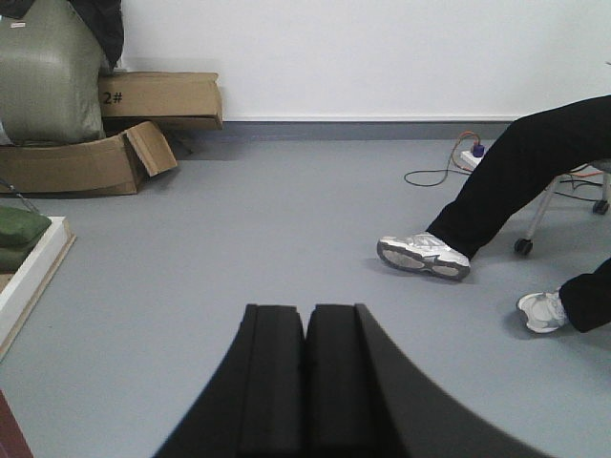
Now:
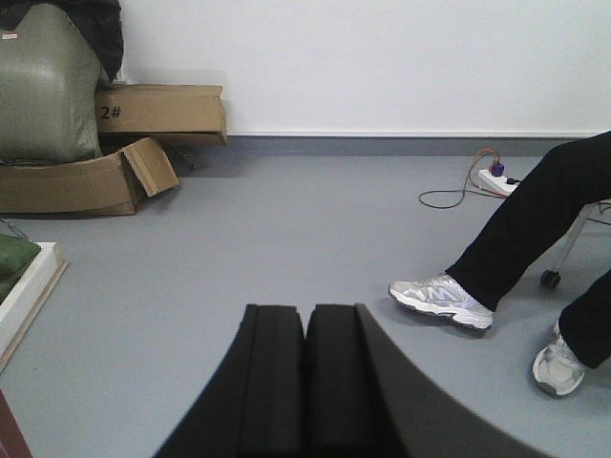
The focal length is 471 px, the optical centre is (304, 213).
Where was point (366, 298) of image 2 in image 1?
[355, 260]
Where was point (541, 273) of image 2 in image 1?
[515, 241]
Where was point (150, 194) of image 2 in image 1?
[151, 173]
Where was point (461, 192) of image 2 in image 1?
[444, 171]
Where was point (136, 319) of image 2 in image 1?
[143, 283]
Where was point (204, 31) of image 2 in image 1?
[200, 21]
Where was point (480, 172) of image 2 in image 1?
[462, 153]
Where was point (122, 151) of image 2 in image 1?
[125, 133]
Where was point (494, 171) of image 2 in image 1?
[475, 152]
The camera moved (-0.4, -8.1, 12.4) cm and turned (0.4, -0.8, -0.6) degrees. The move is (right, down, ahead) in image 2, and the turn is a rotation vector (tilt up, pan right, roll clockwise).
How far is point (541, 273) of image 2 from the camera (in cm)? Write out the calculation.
Same point in image 1: (515, 241)
Lens distortion: small
Without the rotation = (515, 241) rotated by (-0.4, 0.8, 0.6) degrees = (523, 247)
Disparity in y = 247 − 273 = -26 px
Pixels from centre = 247 − 213 = 34 px
Depth = (focal length × move down − pixels from centre × move ahead) / disparity = (471 × (-8.1) − 34 × 12.4) / (-26) = (-3815.1 − 421.6) / (-26) = -4236.7 / (-26) = 162.9 cm
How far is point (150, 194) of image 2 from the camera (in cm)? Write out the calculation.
Same point in image 1: (151, 173)
Lens distortion: small
Without the rotation = (151, 173) rotated by (-0.4, 0.8, 0.6) degrees = (159, 175)
Disparity in y = 175 − 194 = -19 px
Pixels from centre = 175 − 213 = -38 px
Depth = (focal length × move down − pixels from centre × move ahead) / disparity = (471 × (-8.1) − (-38) × 12.4) / (-19) = (-3815.1 − (-471.2)) / (-19) = -3343.9 / (-19) = 176.0 cm
